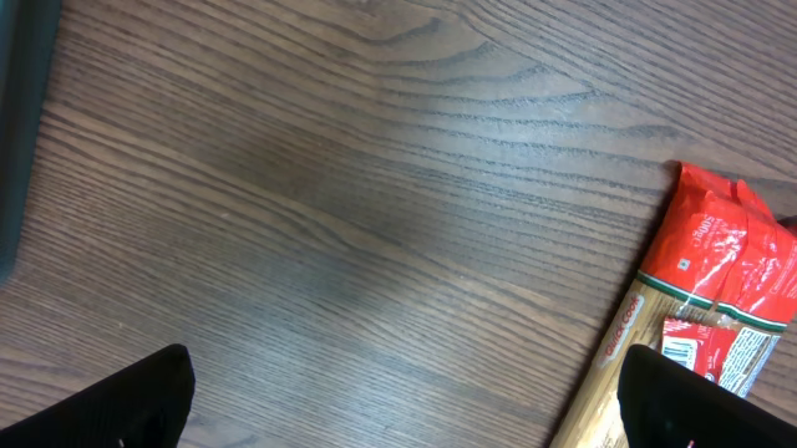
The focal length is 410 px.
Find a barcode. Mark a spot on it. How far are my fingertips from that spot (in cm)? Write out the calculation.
Where the fingertips would meet: at (396, 368), depth ≈ 9.5 cm
Barcode: at (679, 349), depth ≈ 21.3 cm
Forward = object depth - fingertip depth = 21.3 - 9.5 = 11.8 cm
Right of the fingertips ≈ 14.9 cm
Down from the fingertips ≈ 3.2 cm
Distance = √(forward² + right² + down²) = √(11.8² + 14.9² + 3.2²) = 19.3 cm
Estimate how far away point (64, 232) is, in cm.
24.0
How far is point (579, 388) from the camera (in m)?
0.255
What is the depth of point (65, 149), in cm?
22.9
